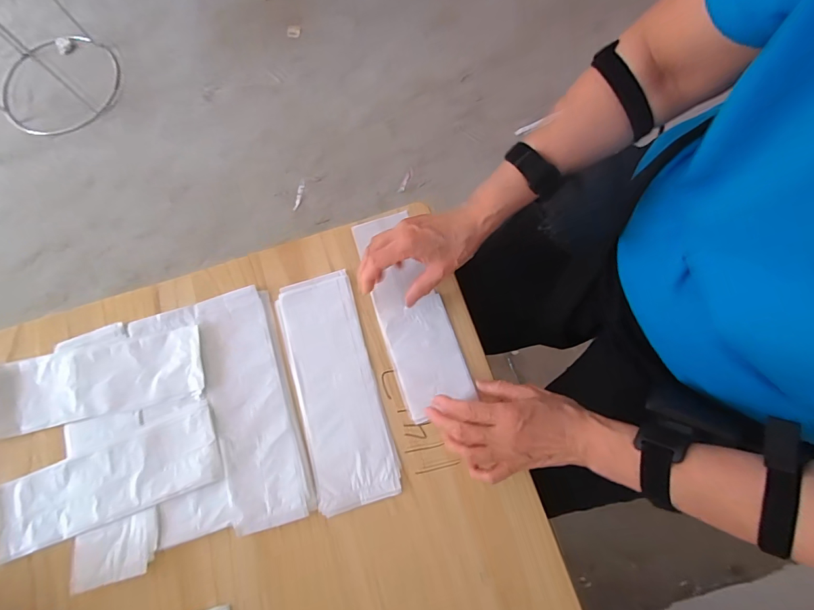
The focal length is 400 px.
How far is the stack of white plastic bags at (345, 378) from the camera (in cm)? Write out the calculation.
Endpoints: (314, 278), (363, 504)
True span: about 26.4 cm
Span in the image = sqrt((363 - 314)^2 + (504 - 278)^2) = 231 px
Depth = focal length * true span / span in the image = 400 * 26.4 / 231 = 45.7 cm
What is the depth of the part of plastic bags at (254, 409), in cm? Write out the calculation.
Endpoints: (226, 293), (276, 526)
True span: about 26.8 cm
Span in the image = sqrt((276 - 226)^2 + (526 - 293)^2) = 238 px
Depth = focal length * true span / span in the image = 400 * 26.8 / 238 = 45.0 cm
